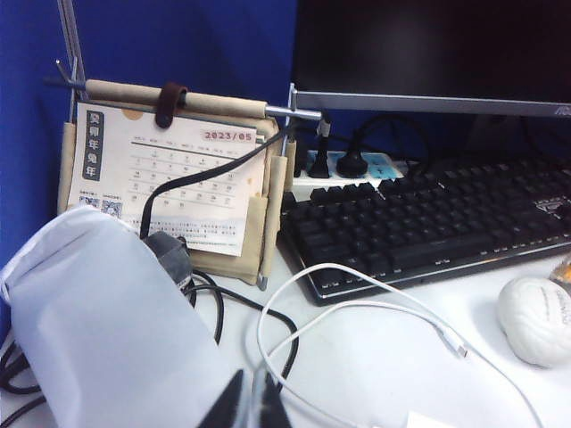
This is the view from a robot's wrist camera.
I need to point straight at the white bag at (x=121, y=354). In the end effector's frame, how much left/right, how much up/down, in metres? Left: 0.094 metres / down: 0.111 metres.
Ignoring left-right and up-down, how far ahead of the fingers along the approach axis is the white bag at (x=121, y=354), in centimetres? 10.6 centimetres.
